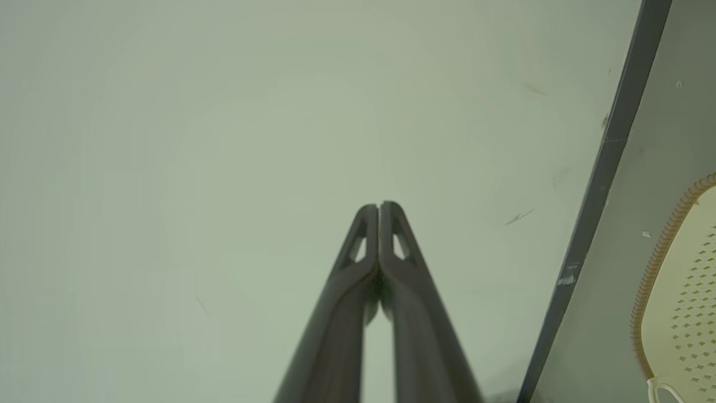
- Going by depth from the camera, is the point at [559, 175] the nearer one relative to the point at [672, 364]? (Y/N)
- N
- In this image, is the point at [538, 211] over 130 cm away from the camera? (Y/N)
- N
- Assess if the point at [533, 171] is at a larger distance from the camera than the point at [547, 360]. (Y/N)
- N
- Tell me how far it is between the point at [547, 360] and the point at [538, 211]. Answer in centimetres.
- 36.9 cm
